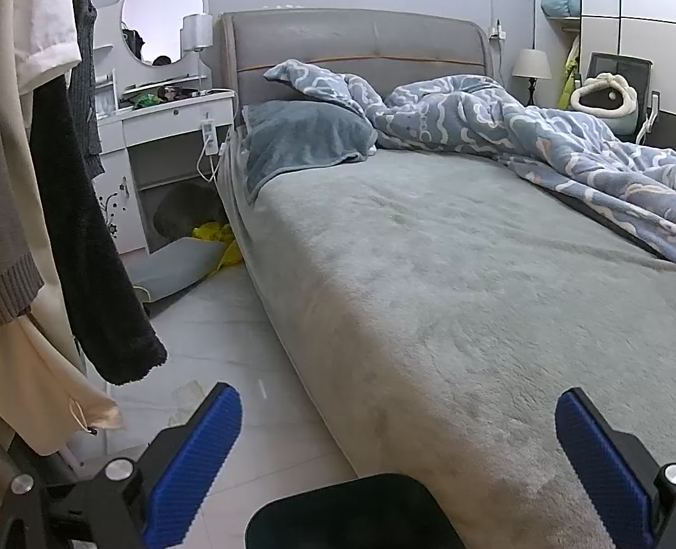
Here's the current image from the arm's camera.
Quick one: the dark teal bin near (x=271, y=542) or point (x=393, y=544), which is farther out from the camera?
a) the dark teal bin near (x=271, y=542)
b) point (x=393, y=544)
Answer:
b) point (x=393, y=544)
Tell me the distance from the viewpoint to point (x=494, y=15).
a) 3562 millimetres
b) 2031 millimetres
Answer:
b) 2031 millimetres
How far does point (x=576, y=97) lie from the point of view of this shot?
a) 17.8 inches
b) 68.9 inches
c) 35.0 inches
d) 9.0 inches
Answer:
b) 68.9 inches
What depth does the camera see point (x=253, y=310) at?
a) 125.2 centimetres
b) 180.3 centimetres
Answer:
a) 125.2 centimetres
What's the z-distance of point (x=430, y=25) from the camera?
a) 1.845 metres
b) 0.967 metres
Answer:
a) 1.845 metres
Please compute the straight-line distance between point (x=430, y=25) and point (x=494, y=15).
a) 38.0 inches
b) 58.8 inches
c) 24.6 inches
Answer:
c) 24.6 inches
